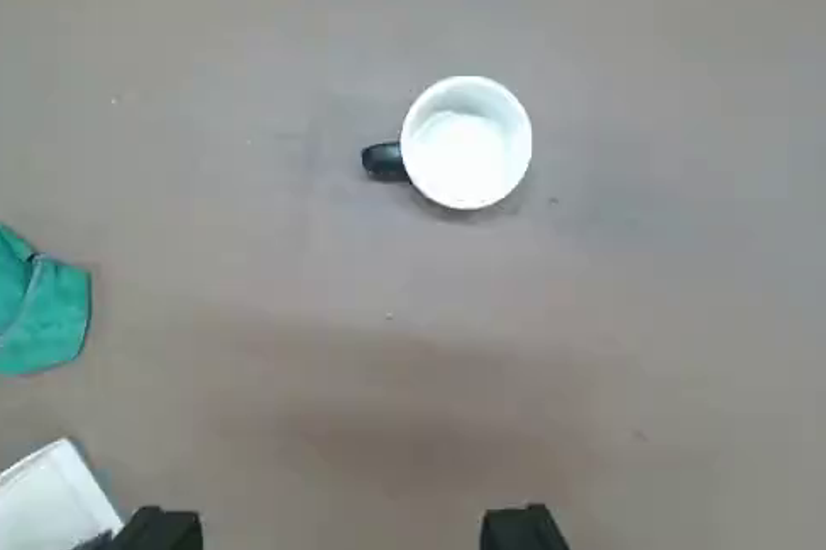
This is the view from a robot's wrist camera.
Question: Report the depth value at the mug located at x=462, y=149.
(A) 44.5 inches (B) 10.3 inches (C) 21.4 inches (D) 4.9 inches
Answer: (C) 21.4 inches

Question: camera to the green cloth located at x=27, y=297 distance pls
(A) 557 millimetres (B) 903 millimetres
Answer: (A) 557 millimetres

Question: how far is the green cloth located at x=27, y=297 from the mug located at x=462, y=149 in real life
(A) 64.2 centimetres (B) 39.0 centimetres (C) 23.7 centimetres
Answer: (B) 39.0 centimetres

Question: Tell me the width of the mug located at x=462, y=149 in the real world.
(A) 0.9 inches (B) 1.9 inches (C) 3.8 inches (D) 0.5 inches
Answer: (C) 3.8 inches

